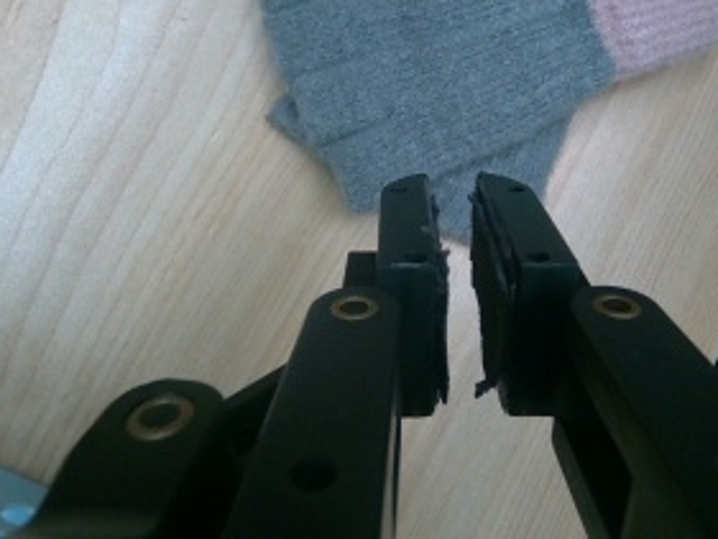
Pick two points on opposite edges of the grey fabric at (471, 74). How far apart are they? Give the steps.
Actual size ~ 10.8 cm
Edges: (290, 92), (610, 61)
Size in the image = sqrt((610 - 290)**2 + (92 - 61)**2) = 321 px
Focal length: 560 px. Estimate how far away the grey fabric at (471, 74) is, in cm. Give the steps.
Distance from the camera = focal length * actual size / size in the image = 560 * 10.8 / 321 = 18.8 cm
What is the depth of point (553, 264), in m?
0.082
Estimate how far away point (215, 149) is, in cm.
17.4
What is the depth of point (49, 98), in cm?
16.5
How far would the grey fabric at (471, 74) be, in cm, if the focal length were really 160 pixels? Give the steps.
Distance from the camera = focal length * actual size / size in the image = 160 * 10.8 / 321 = 5.4 cm
